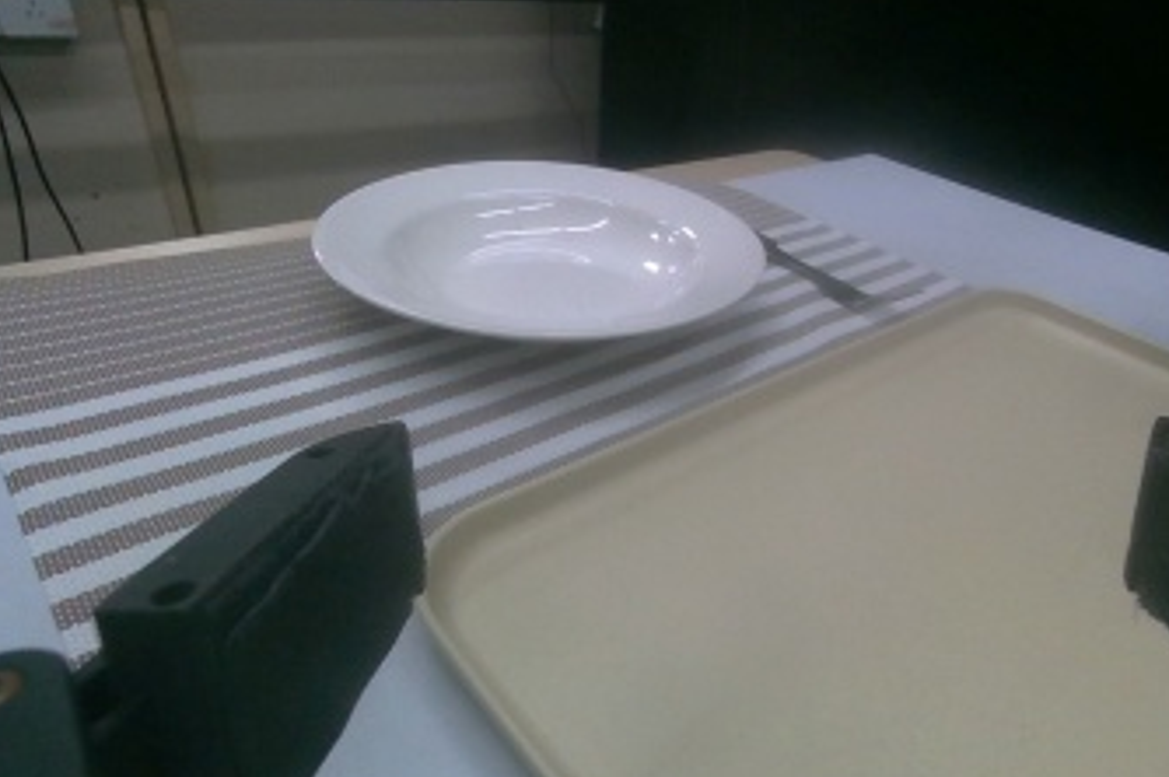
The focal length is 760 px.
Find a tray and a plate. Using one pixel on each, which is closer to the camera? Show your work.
Tray: at (785, 621), depth ~ 22.7 cm
Plate: at (512, 250), depth ~ 41.5 cm
Depths: 22.7 < 41.5
Closer: tray
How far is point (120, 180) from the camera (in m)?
1.245
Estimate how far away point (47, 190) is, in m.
1.154
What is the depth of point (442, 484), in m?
0.264
